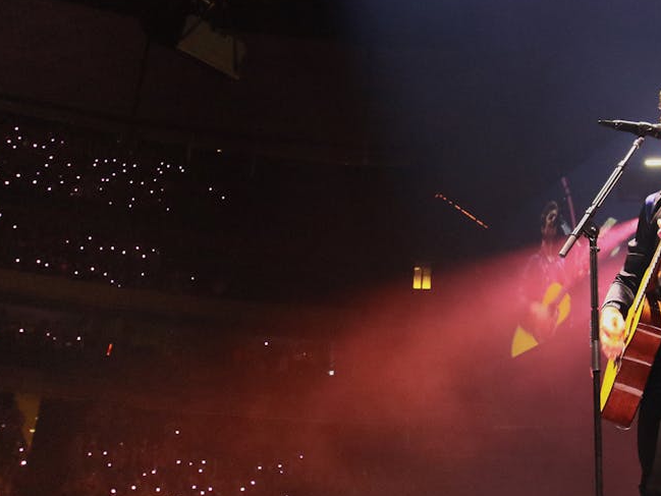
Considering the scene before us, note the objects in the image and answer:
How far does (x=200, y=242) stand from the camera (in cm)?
915

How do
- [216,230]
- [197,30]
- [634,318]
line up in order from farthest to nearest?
1. [216,230]
2. [197,30]
3. [634,318]

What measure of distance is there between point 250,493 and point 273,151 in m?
3.43

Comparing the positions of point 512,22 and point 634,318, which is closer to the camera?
point 634,318

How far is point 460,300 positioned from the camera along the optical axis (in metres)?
9.54

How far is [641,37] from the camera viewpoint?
273 inches

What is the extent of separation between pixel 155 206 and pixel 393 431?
10.9 ft

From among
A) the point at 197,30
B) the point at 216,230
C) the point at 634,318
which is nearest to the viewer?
the point at 634,318

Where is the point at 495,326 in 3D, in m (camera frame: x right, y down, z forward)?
(1.74, 0.82, 9.52)

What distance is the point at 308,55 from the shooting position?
7987mm

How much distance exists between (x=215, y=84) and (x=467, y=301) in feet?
11.3

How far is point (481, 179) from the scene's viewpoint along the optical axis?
9461mm

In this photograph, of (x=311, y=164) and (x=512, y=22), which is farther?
(x=311, y=164)

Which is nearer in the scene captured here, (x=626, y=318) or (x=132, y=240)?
(x=626, y=318)

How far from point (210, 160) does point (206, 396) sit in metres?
2.39

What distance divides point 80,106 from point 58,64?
26.4 inches

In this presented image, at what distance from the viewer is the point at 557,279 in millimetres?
9585

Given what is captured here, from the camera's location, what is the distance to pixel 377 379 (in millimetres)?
9311

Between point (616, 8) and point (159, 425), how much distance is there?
555cm

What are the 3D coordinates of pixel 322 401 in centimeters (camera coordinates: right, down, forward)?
(-8, 153, 915)

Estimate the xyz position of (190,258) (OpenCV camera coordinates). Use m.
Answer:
(-1.38, 0.10, 9.12)

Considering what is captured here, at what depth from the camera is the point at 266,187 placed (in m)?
9.47

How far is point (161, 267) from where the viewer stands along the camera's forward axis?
9045mm
